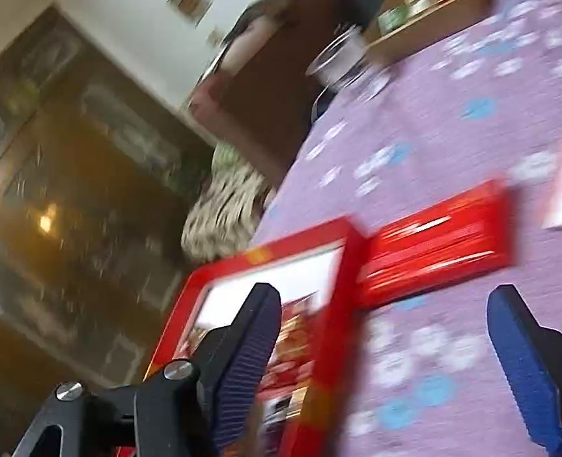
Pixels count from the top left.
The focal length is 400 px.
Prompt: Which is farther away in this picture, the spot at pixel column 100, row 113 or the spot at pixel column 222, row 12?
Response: spot at pixel column 100, row 113

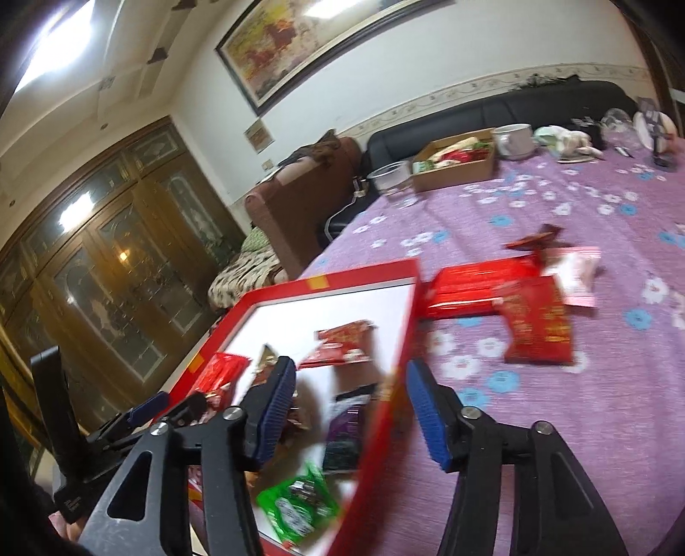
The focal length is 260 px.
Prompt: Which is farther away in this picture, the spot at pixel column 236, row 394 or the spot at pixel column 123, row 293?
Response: spot at pixel column 123, row 293

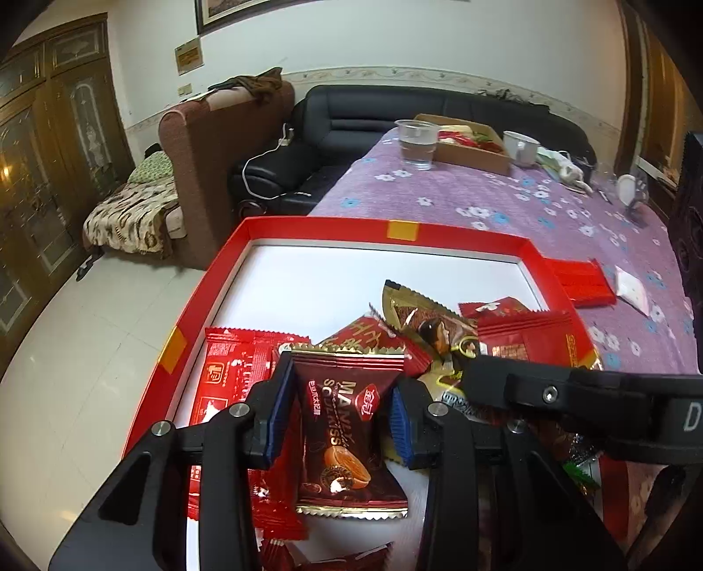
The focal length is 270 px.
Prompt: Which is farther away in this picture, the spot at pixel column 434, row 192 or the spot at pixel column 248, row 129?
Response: spot at pixel column 248, row 129

